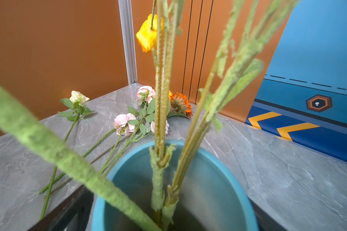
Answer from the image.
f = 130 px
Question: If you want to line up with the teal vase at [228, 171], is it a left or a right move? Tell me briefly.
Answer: The teal vase at [228, 171]? right.

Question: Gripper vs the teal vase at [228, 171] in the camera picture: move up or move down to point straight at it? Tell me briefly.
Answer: Shift up, then it points at the teal vase at [228, 171].

